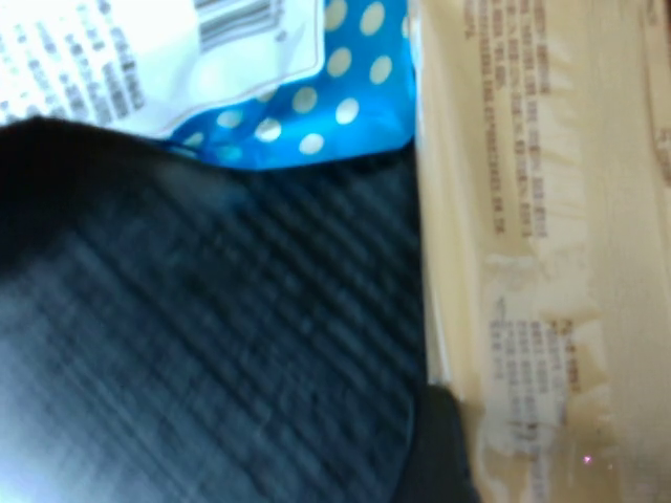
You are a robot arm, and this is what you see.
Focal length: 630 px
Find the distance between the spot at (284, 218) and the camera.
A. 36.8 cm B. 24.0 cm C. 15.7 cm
C
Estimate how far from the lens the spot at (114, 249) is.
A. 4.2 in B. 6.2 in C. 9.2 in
B
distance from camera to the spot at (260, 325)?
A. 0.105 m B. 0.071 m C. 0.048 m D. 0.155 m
D
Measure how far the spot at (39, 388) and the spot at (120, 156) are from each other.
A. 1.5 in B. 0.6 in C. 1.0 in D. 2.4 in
D
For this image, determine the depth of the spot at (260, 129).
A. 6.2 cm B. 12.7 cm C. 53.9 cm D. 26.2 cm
B
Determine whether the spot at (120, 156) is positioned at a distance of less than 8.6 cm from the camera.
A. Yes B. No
B
